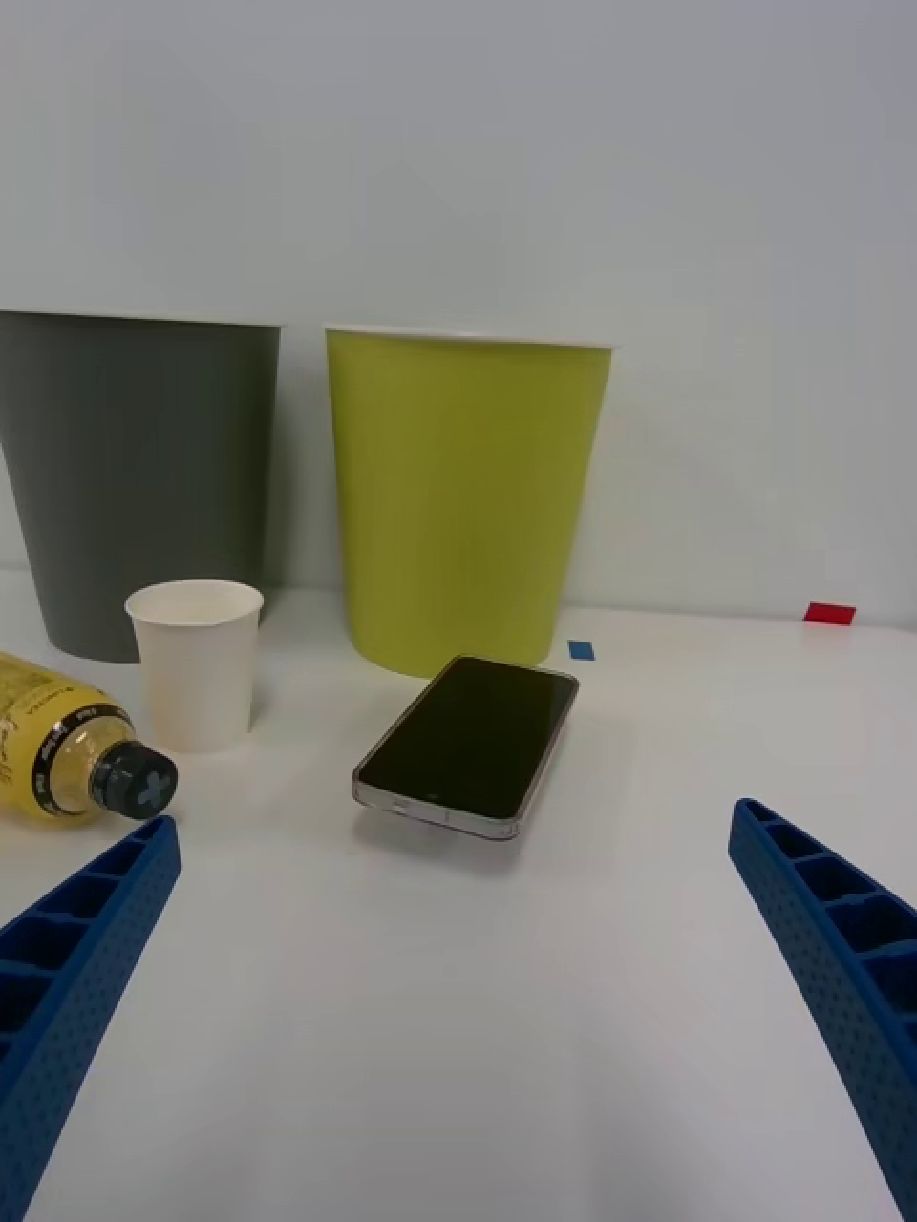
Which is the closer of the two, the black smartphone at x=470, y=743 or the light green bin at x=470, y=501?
Going with the black smartphone.
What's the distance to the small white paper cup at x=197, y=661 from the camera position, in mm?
It's 392 millimetres away.
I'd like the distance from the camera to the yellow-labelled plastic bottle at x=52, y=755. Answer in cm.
Looks like 32.7 centimetres.
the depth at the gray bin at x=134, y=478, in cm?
Its depth is about 46.4 centimetres.
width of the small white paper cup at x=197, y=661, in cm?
It's about 6.1 centimetres across.
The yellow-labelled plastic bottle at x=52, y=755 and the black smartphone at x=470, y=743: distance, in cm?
19.1 centimetres
